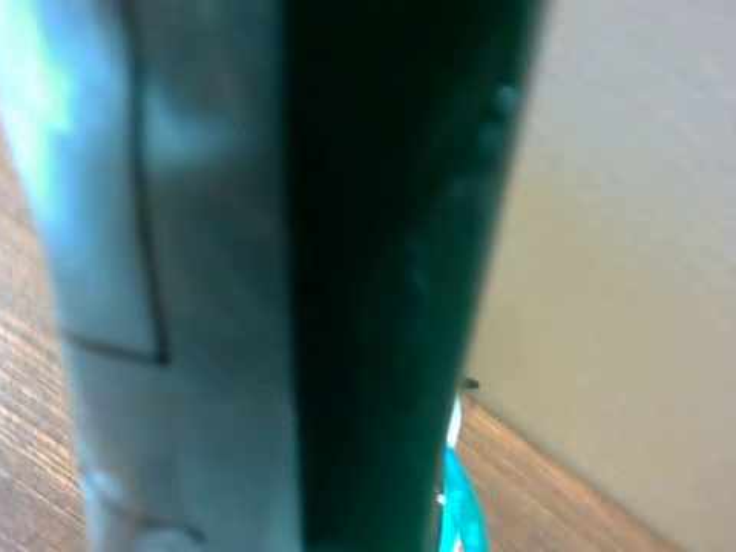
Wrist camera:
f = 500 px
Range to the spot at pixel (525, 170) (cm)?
24.4 cm
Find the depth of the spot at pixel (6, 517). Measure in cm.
15.9 cm
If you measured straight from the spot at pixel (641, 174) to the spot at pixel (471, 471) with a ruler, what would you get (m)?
0.182 m
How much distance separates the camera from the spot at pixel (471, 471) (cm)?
29.5 cm
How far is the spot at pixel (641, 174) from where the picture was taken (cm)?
22.9 cm
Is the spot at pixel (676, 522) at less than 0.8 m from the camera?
Yes
